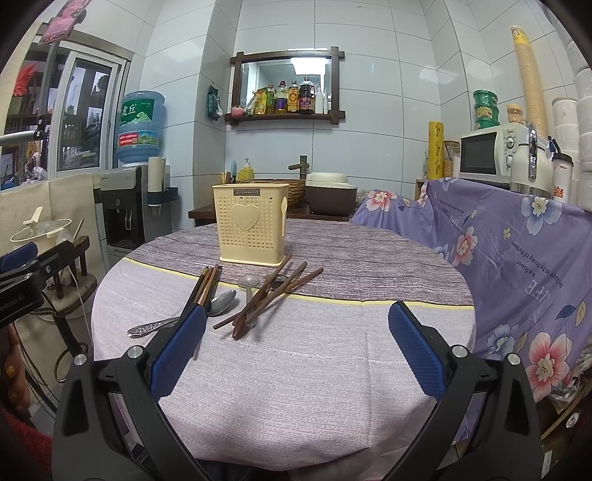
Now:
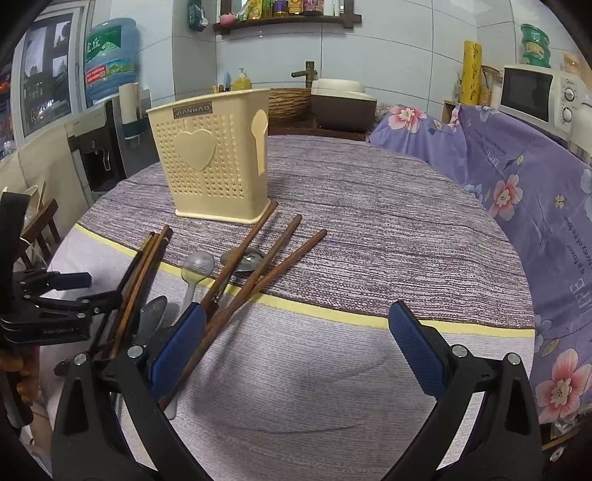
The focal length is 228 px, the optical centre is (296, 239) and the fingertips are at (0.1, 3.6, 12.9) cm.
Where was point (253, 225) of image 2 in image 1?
[277, 267]
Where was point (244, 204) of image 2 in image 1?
[272, 253]
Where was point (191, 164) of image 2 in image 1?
[240, 226]
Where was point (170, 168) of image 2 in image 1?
[224, 227]
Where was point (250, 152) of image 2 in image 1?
[279, 222]
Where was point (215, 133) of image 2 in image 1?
[260, 208]
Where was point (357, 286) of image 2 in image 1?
[343, 290]
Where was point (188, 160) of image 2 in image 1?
[239, 223]
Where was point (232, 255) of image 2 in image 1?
[270, 276]
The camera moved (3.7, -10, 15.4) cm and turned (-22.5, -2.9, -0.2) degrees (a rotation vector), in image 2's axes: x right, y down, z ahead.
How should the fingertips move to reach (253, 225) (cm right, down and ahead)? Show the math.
Same point in image 1: (277, 267)
Lens distortion: small
Corrected for the turn = (277, 267) rotated by (22.5, 2.9, 0.2) degrees = (288, 176)
Shift in y = 176 - 225 = -49 px
Pixels from centre = 176 - 239 = -63 px
Depth = (focal length * move down - pixels from centre * move ahead) / shift = (228 * (-10) - (-63) * 15.4) / (-49) = (-2280 - (-970.2)) / (-49) = -1309.8 / (-49) = 26.7 cm
Right of the camera = (x - centre x) * depth / focal length = (253 - 296) * 26.7 / 228 = -5.0 cm
Down from the camera = (y - centre y) * depth / focal length = (225 - 239) * 26.7 / 228 = -1.6 cm
Offset = (right, down, depth) - fingertips = (-5.0, -1.6, 26.7) - (0.1, 3.6, 12.9) = (-5.1, -5.2, 13.8) cm
Would closing now pinch that exact spot? no
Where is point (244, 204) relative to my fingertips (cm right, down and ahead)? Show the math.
Same point in image 1: (272, 253)
Lens distortion: small
Corrected for the turn = (272, 253) rotated by (22.5, 2.9, 0.2) degrees = (283, 161)
Shift in y = 161 - 204 = -43 px
Pixels from centre = 161 - 239 = -78 px
Depth = (focal length * move down - pixels from centre * move ahead) / shift = (228 * (-10) - (-78) * 15.4) / (-43) = (-2280 - (-1201.2)) / (-43) = -1078.8 / (-43) = 25.1 cm
Right of the camera ~ -5.9 cm
Down from the camera ~ -3.9 cm
Offset = (right, down, depth) - fingertips = (-5.9, -3.9, 25.1) - (0.1, 3.6, 12.9) = (-6.0, -7.5, 12.2) cm
Would closing now pinch that exact spot? no
